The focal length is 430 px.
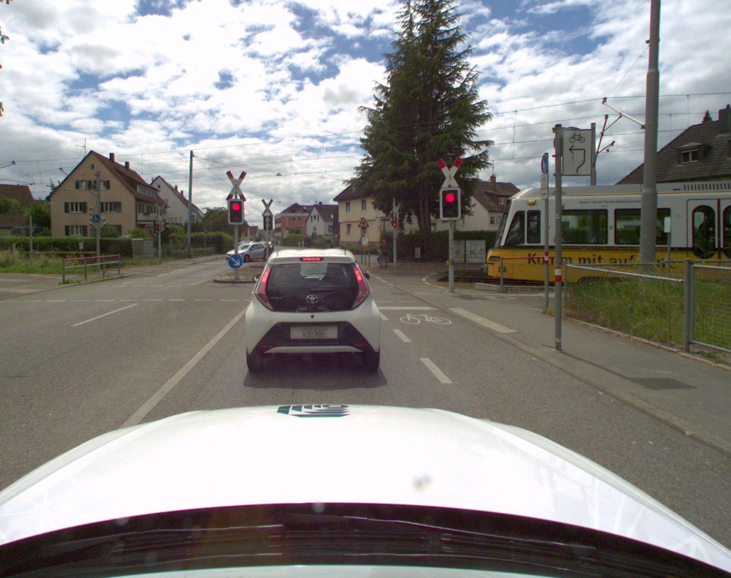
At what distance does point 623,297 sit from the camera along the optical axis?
758cm

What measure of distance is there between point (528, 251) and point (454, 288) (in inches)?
114

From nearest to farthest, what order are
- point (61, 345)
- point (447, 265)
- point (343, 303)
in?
point (343, 303)
point (61, 345)
point (447, 265)

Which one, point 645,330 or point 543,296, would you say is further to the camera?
point 543,296

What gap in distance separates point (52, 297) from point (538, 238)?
52.8ft

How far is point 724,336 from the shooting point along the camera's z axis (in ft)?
22.4

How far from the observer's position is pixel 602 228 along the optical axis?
15596mm

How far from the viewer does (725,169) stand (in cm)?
3337

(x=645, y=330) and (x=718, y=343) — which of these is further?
(x=645, y=330)

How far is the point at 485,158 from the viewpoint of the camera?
25732 millimetres

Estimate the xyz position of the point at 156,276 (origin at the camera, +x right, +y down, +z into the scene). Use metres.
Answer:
(-10.52, -0.60, 20.48)

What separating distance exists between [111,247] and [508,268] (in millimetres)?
29259

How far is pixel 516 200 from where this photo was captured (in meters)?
16.3

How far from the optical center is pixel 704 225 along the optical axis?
1491 cm

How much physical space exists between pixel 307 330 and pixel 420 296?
26.6 ft

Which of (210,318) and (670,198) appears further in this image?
(670,198)

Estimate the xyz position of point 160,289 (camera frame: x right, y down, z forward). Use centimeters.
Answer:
(-694, 5, 1385)

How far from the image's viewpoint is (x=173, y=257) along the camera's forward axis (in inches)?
1360

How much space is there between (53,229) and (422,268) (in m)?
47.8

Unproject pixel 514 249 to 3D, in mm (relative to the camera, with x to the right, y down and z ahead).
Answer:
(5232, -1467, 16449)

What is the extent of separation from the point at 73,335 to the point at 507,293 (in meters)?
11.2

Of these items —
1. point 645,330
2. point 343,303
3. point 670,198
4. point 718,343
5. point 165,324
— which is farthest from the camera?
point 670,198

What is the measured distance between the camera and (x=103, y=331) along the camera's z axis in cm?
715
